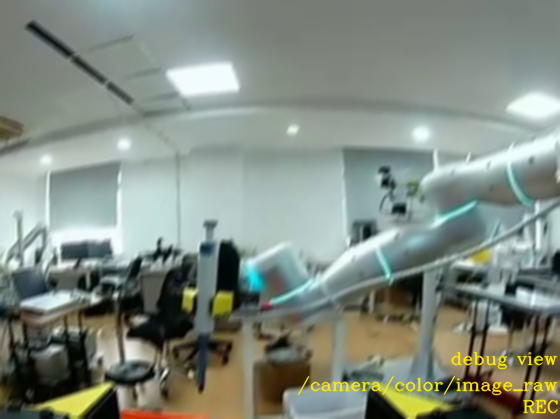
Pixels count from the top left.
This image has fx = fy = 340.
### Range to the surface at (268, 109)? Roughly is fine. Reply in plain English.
Around 3.7 m.

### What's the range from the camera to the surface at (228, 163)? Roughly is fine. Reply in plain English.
Maybe 5.2 m.

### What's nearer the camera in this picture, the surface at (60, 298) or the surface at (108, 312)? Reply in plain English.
The surface at (60, 298) is nearer the lens.

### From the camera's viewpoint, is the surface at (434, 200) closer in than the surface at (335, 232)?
Yes

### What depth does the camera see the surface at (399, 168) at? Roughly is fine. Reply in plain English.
Roughly 5.4 m.

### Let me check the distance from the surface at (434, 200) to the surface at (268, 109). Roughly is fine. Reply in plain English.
Straight line: 3.3 m.

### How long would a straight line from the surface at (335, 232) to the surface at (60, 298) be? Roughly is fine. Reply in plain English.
Estimated: 4.2 m.

